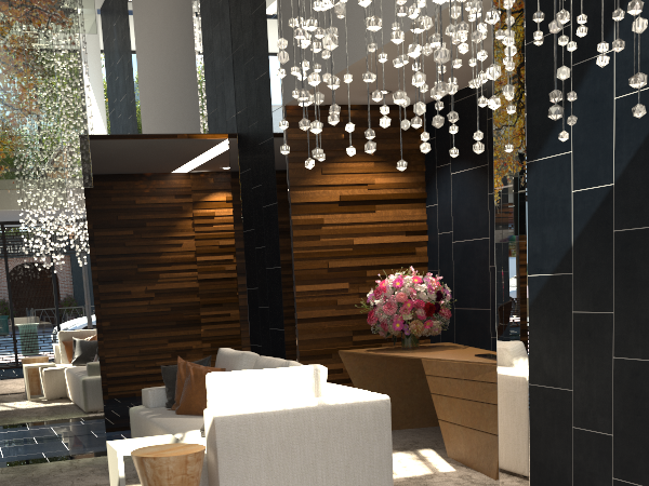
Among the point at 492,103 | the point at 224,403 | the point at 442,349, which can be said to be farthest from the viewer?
the point at 442,349

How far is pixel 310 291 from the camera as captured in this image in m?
8.21

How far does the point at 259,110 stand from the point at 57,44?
1839 mm

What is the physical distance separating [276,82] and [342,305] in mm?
1955

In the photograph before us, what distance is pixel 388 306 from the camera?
747 cm

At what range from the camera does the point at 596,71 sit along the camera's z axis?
14.6 feet

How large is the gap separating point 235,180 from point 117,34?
172 cm

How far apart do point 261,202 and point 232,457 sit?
4.32 m

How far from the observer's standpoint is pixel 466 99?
8.01 metres

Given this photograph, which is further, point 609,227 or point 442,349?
point 442,349

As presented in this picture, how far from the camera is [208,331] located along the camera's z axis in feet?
40.2

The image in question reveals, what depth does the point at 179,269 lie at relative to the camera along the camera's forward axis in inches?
478

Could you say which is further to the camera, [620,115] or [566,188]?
[566,188]

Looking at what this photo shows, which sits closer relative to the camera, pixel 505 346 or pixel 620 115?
pixel 620 115

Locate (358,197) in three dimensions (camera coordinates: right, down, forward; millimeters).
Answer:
(288, -375, 8401)

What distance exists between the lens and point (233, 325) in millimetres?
12363

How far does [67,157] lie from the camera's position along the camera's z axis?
7.96 m

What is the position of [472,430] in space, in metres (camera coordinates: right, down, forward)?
(1.01, 1.26, 6.30)

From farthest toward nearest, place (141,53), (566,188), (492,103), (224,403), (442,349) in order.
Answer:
(141,53) > (442,349) > (224,403) > (566,188) > (492,103)

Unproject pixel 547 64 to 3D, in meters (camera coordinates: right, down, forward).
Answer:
(1.05, -0.81, 4.78)

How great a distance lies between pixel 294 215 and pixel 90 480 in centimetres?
293

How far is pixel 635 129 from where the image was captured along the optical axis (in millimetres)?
4203

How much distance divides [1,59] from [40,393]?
2942 mm
